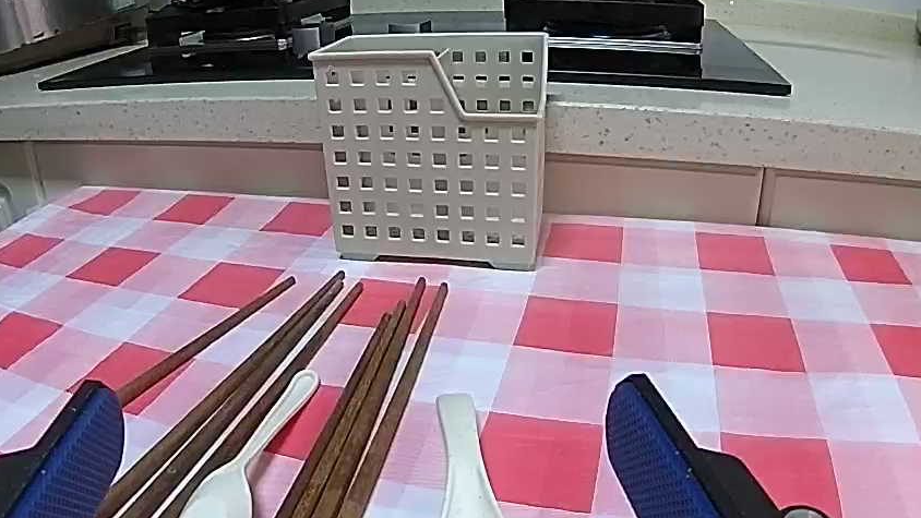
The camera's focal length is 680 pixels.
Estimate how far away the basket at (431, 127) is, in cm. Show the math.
True size ≈ 14.5 cm
Edges: (323, 151), (542, 151)
Size in pixels = 542 - 323 = 219 px
Distance from the camera = focal length × true size / size in pixels = 680 × 14.5 / 219 = 45.0 cm
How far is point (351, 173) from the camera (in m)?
0.453
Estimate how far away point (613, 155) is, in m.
0.466
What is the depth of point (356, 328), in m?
0.393
